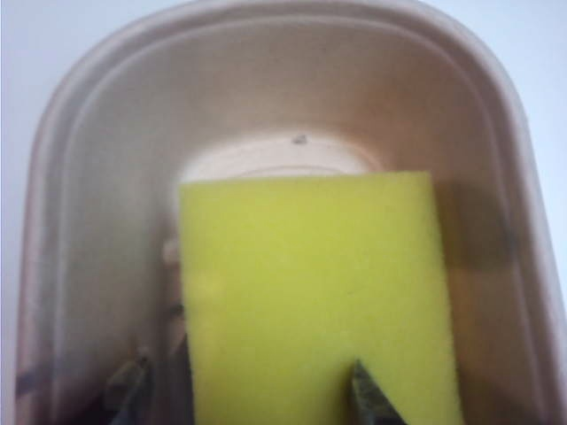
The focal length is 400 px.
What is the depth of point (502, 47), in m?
0.145
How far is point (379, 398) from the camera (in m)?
0.085
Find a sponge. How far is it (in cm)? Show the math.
Pixel: (314, 274)
Endpoints: (186, 309), (447, 297)
Size in pixels = sqrt((447 - 186)^2 + (309 - 297)^2) = 261 px
Actual size ≈ 6.4 cm
Distance from the camera = focal length * actual size / size in pixels = 400 * 6.4 / 261 = 9.8 cm
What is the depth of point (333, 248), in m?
0.099
